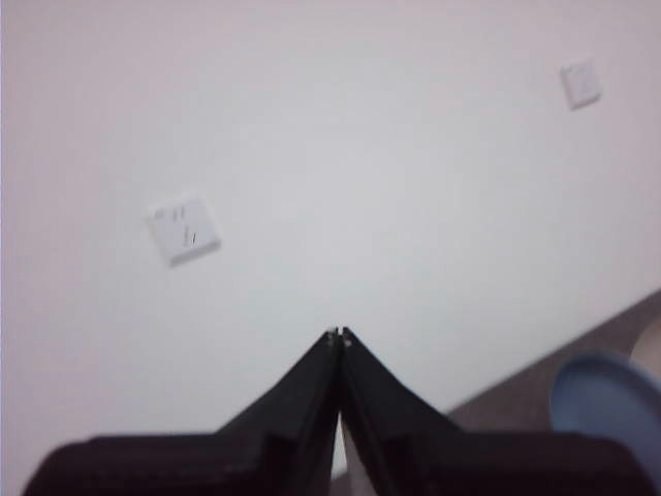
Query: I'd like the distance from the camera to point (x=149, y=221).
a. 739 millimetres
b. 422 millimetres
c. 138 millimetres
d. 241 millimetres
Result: a.
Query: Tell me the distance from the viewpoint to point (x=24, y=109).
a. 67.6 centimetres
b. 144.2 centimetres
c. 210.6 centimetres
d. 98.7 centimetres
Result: a.
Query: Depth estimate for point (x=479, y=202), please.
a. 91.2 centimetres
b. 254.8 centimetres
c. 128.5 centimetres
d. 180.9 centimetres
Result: a.
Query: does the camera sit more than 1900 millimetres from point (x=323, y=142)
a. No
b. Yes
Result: a.
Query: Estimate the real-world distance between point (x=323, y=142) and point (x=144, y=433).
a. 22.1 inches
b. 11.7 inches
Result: a.
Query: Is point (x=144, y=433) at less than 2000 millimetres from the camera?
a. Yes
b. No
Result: a.
